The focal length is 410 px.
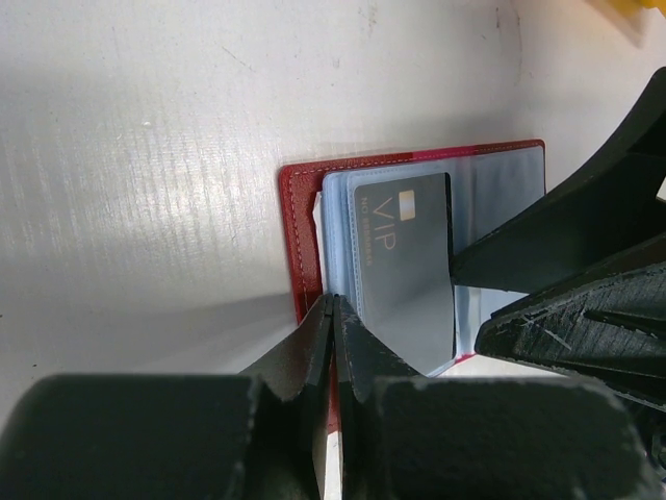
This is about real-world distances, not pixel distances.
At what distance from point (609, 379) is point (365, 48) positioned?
143mm

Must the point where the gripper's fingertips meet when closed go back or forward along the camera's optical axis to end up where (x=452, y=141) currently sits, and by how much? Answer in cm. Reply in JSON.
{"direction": "forward", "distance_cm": 3.2}

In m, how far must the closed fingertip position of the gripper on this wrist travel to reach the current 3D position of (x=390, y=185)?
0.050

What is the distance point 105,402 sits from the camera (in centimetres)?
3.3

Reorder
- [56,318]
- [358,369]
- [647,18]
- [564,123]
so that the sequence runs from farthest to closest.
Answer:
1. [647,18]
2. [564,123]
3. [56,318]
4. [358,369]

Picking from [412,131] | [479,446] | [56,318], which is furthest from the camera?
[412,131]

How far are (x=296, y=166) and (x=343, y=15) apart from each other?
57 millimetres

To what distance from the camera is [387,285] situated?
0.160m

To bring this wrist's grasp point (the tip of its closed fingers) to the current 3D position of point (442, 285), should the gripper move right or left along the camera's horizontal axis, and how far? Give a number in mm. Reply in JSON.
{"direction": "right", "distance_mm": 49}

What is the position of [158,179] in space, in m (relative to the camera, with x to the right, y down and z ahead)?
(-0.050, -0.022, 0.115)

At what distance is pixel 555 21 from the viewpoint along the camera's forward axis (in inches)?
8.53

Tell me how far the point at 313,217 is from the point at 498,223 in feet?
0.350

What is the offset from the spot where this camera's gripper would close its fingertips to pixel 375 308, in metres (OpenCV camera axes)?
(0.017, 0.003, 0.008)

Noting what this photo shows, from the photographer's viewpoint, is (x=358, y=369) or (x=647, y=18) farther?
(x=647, y=18)

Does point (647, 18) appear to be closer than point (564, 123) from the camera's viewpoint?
No

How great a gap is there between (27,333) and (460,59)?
18.7 centimetres

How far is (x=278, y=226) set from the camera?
5.44 inches

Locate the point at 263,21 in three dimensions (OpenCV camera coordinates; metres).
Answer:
(-0.022, -0.073, 0.127)

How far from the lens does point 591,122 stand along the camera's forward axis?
0.826ft

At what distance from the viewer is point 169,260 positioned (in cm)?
11.9

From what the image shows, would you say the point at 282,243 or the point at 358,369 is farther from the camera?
the point at 282,243

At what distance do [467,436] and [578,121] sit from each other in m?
0.269

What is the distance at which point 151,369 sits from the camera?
120mm

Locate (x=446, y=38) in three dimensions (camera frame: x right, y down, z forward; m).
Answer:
(0.047, -0.093, 0.173)

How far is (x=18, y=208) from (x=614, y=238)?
0.679ft

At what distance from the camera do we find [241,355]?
0.448ft

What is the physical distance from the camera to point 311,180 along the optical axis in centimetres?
14.2
